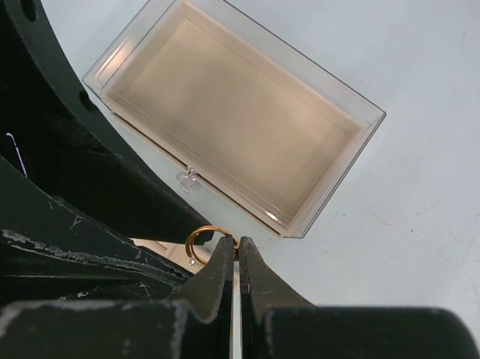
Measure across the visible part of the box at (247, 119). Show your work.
Physical span ≈ 24.4 cm
Opposite edges: (123, 32), (338, 183)
Span in the image = √((338 - 123)² + (183 - 32)²) = 263 px
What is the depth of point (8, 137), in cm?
11.9
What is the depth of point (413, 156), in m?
0.39
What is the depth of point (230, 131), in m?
0.35
